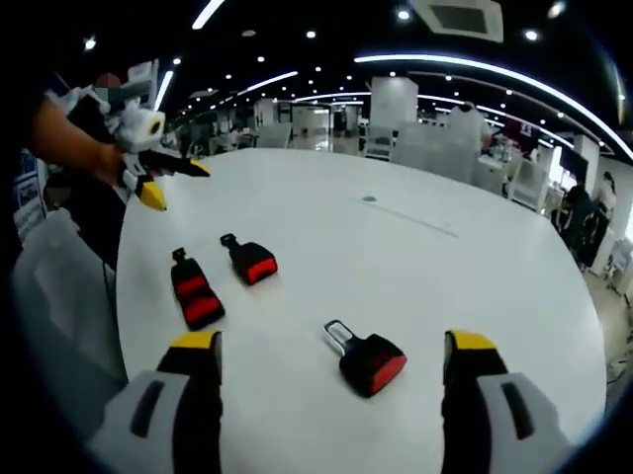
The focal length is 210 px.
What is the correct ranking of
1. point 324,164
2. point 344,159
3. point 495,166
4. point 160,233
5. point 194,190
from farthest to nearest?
point 495,166, point 344,159, point 324,164, point 194,190, point 160,233

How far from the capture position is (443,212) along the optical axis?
495 mm

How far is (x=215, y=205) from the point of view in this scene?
1.699ft

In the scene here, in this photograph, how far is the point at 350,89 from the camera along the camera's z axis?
4995mm

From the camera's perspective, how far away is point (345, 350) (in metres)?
0.182

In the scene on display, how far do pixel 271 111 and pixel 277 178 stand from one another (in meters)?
6.147

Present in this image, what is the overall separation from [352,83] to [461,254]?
6.428 metres

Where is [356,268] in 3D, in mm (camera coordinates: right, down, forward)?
(50, 38, 306)

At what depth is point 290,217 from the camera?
17.55 inches

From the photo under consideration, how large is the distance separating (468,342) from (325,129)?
638.9cm

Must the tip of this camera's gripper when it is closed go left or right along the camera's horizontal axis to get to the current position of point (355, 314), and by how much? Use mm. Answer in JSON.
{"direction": "right", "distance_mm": 34}

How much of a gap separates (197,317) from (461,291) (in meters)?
0.351

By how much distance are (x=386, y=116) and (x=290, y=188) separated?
4.735 meters

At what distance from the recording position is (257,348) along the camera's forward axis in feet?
0.625

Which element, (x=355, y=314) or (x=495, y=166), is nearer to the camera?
(x=355, y=314)

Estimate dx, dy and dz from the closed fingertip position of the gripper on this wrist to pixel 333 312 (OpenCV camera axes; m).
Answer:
(0.009, 0.020, 0.110)

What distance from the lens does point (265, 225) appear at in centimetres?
41.4

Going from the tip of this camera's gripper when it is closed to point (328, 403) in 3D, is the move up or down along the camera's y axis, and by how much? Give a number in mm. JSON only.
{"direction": "down", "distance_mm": 79}

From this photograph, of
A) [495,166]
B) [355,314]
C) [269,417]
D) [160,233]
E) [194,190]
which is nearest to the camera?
[269,417]

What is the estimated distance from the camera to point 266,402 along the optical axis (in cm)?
14.1

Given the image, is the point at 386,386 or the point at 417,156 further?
the point at 417,156

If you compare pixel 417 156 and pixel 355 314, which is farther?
pixel 417 156

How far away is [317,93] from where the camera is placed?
17.285 feet

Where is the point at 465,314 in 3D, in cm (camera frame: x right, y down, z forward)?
(18.9, 9.5, 21.9)

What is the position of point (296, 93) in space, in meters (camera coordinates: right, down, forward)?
(-0.834, -4.656, 5.259)

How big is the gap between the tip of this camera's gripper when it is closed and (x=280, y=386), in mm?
89

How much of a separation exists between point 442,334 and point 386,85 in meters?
5.433
